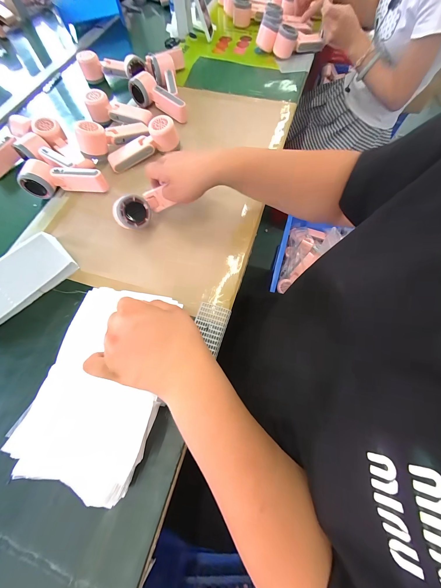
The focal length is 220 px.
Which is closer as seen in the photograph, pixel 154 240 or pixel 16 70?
pixel 154 240

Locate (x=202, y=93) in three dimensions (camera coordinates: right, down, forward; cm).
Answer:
(-4.9, -54.7, 59.7)

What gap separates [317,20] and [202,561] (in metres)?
1.61

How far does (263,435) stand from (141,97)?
781mm

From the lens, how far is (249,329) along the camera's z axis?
0.42m

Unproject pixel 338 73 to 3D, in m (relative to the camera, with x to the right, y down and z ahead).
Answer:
(0.722, -1.347, 1.336)

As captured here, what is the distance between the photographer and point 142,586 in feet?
0.80

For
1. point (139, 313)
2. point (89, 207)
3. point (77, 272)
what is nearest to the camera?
point (139, 313)

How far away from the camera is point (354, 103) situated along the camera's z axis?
29.66 inches

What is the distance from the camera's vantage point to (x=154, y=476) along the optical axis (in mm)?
285

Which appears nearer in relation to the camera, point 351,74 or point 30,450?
point 30,450

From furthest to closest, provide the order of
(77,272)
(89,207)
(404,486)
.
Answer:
(89,207)
(77,272)
(404,486)

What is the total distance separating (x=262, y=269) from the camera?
123.3cm

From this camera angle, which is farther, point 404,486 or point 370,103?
point 370,103

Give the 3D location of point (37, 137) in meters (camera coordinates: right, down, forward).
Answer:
(-0.403, -0.344, 0.480)

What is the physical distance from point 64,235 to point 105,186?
131mm

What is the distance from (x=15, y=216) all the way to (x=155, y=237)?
1.091 ft

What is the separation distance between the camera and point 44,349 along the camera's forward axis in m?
0.35

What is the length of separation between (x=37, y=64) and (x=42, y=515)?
55.51 inches

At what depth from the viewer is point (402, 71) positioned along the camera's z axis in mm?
618

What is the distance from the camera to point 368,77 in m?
0.66

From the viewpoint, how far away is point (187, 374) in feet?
0.70
